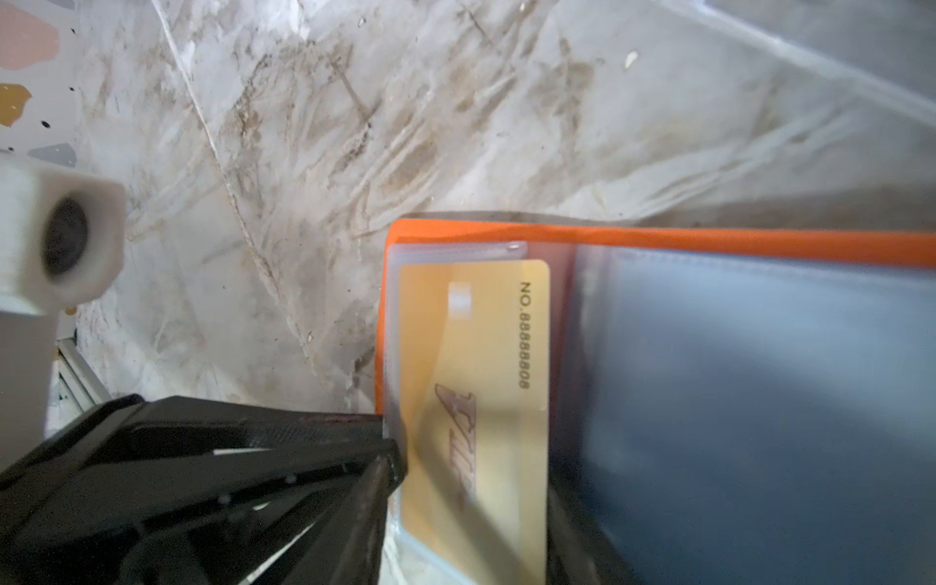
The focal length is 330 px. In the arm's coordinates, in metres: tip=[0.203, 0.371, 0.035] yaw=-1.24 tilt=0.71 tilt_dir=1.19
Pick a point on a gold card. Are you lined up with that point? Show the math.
Gold card: pixel (473, 321)
Going straight down, the gripper lands at: (459, 477)
Error right in the image ≈ 0.005 m
Error up in the image ≈ 0.043 m
Image right, in the arm's axes = (cos(yaw), sin(yaw)) = (cos(-1.24), sin(-1.24)) = (0.325, -0.946)
Image up, in the arm's axes = (-sin(yaw), cos(yaw)) = (0.946, 0.325)
Move = error right × image right + error up × image up = 0.005 × (0.325, -0.946) + 0.043 × (0.946, 0.325) = (0.042, 0.009) m
New position = tip + move = (0.203, 0.371) + (0.042, 0.009) = (0.245, 0.380) m
Distance to move = √(0.042² + 0.009²) = 0.043 m
Lined up (within 0.02 m)? 0.043 ≥ 0.02, so no
